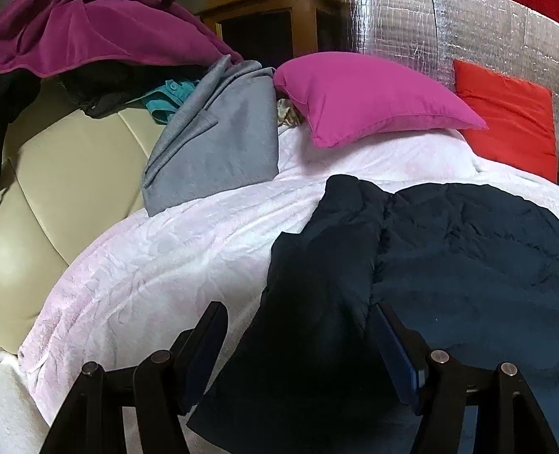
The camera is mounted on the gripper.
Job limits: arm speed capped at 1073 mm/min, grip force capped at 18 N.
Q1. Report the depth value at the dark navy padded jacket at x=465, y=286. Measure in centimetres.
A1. 14.4 centimeters

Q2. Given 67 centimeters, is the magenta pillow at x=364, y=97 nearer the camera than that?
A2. yes

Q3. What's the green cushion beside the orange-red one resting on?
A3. That cushion is bright pink, not green, and it's resting on the pale cover.

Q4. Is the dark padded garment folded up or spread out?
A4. Spread out

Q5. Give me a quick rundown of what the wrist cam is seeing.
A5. A dark padded garment is spread over a pale, pinkish-white cover, with black gripper fingers in the foreground. Behind it are a bright pink cushion, an orange-red cushion and a grey fabric item. A cream padded surface with purple, black and teal cloth on it is at the left.

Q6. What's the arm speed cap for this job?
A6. 1073 mm/min

